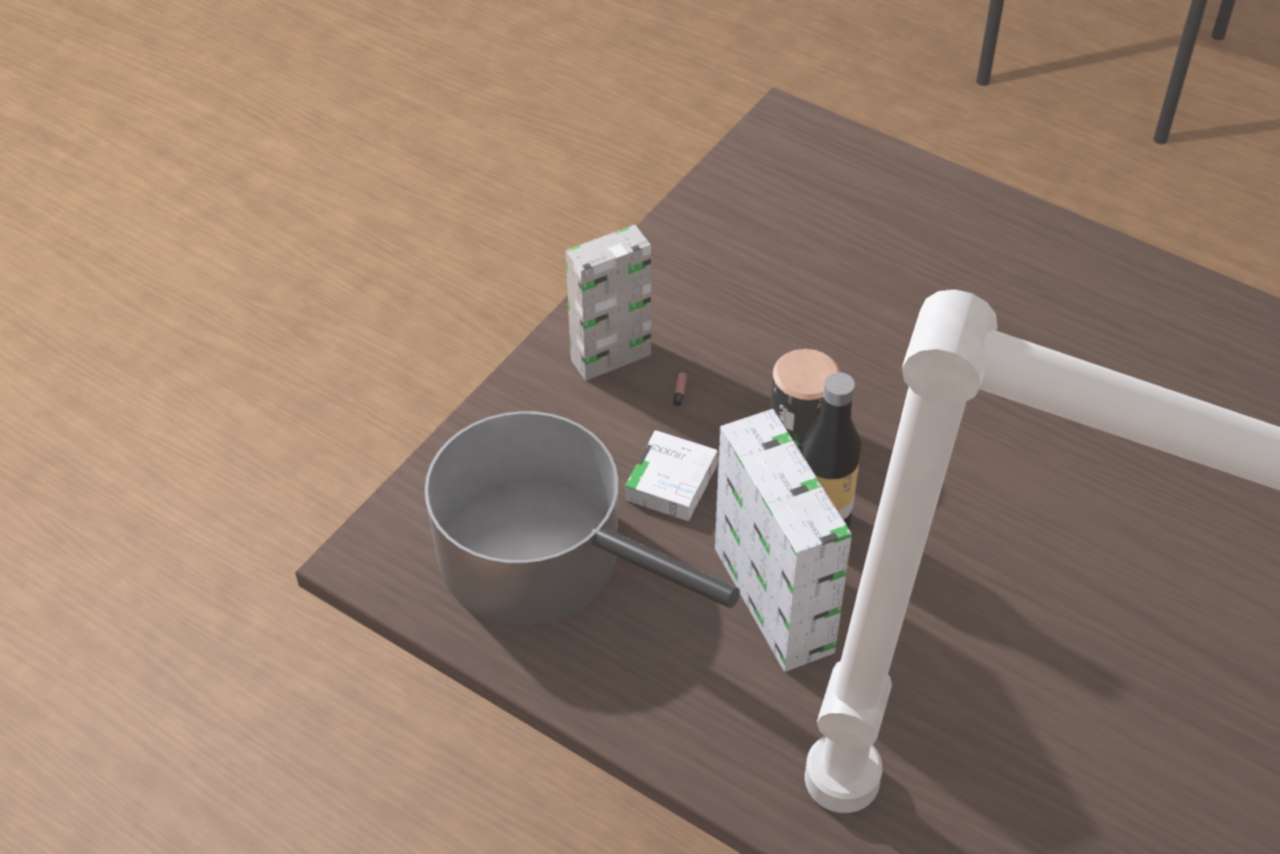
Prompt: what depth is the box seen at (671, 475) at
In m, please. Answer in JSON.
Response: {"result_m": 1.97}

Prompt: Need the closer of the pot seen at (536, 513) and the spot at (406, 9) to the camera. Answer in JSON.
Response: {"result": "pot seen at (536, 513)"}

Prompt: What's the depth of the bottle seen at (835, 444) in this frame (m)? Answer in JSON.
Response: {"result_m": 1.82}

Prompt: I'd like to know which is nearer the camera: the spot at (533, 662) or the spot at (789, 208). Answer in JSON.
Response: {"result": "spot at (533, 662)"}

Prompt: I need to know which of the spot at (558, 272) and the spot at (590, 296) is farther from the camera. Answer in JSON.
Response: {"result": "spot at (558, 272)"}

